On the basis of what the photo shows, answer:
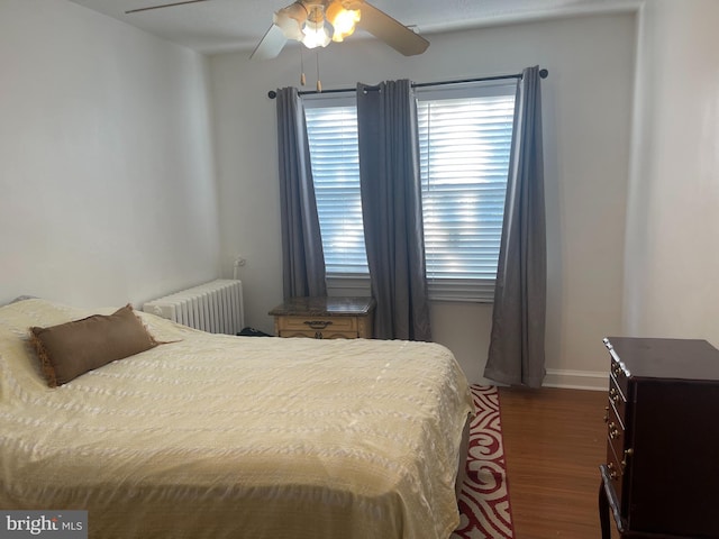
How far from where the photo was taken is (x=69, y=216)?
107 inches

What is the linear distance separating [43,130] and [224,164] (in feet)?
5.39

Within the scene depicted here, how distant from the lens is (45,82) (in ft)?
8.45

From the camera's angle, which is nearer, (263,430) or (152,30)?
(263,430)

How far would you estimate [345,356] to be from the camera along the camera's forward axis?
7.81 ft

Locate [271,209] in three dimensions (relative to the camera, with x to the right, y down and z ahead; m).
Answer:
(-0.72, -0.49, 4.08)

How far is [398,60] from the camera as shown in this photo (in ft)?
12.1

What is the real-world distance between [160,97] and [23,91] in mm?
1088

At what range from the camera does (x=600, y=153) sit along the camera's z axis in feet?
11.3

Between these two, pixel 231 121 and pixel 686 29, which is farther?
pixel 231 121

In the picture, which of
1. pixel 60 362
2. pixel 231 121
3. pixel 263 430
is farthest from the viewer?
pixel 231 121

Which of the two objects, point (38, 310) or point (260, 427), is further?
point (38, 310)

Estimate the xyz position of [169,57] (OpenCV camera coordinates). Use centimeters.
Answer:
(-135, -150, 356)

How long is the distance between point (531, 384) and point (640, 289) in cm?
100

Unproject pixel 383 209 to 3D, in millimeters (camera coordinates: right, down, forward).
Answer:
(176, -438, 3656)

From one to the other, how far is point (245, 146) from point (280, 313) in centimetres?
148

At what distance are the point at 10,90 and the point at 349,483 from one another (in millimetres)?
2417

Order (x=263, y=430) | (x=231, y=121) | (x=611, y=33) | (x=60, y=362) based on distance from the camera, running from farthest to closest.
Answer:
(x=231, y=121), (x=611, y=33), (x=60, y=362), (x=263, y=430)

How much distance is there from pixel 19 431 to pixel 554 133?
3.42m

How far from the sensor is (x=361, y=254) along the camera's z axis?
3.93 metres

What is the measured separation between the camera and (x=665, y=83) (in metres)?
2.55

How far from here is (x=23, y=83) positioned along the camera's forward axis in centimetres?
246

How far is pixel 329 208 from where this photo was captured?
3947 mm
